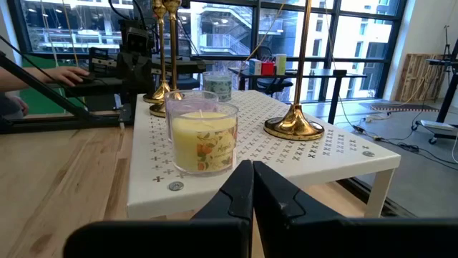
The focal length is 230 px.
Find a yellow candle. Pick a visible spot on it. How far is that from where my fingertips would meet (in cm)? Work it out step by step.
Where the fingertips would meet: pixel (255, 169), depth ≈ 10.9 cm
Yellow candle: pixel (204, 139), depth ≈ 15.6 cm
Ahead = object depth − fingertip depth = 15.6 − 10.9 = 4.7 cm
Right of the fingertips ≈ -3.0 cm
Down from the fingertips ≈ -1.2 cm
Distance = √(ahead² + right² + down²) = √(4.7² + (-3.0)² + (-1.2)²) = 5.7 cm
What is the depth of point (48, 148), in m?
0.541
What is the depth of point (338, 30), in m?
4.376
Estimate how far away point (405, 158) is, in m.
2.484
